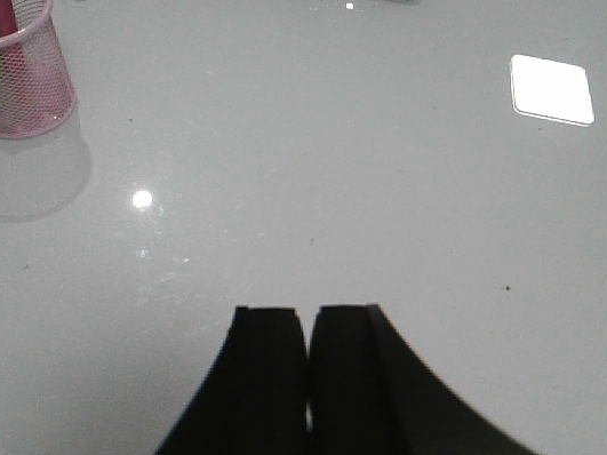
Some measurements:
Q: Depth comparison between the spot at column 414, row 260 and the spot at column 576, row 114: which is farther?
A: The spot at column 576, row 114
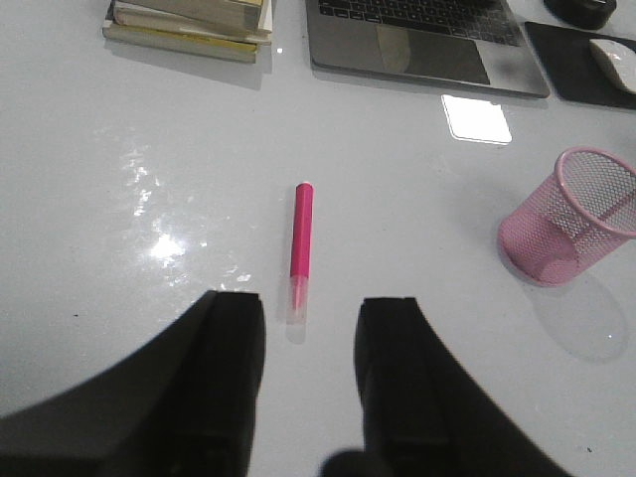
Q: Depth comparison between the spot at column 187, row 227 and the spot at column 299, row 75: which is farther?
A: The spot at column 299, row 75
